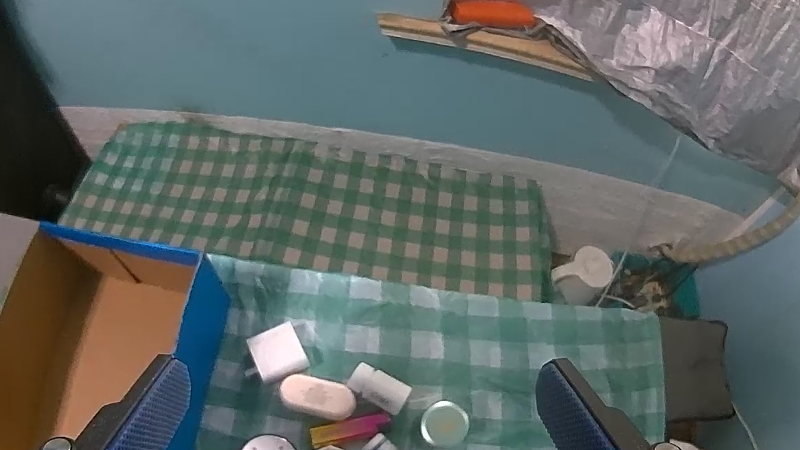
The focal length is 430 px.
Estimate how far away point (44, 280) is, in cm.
39.1
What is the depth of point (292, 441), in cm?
38.6
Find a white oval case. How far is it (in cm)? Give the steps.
Position in the image: (317, 395)
Endpoints: (279, 388), (355, 407)
Size in the image = √((355 - 279)² + (407 - 388)²) = 78 px
Actual size ≈ 7.5 cm
Distance from the camera = focal length × actual size / size in the image = 430 × 7.5 / 78 = 41.3 cm
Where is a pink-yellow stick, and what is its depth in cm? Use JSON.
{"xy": [349, 429], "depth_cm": 38.2}
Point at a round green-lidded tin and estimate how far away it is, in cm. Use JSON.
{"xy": [444, 423], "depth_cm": 34.1}
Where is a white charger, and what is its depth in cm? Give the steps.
Position in the image: (277, 350)
Endpoints: (266, 330), (287, 376)
Size in the image = √((287 - 266)² + (376 - 330)²) = 51 px
Actual size ≈ 5.1 cm
Distance from the camera = focal length × actual size / size in the image = 430 × 5.1 / 51 = 43.0 cm
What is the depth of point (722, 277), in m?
0.956
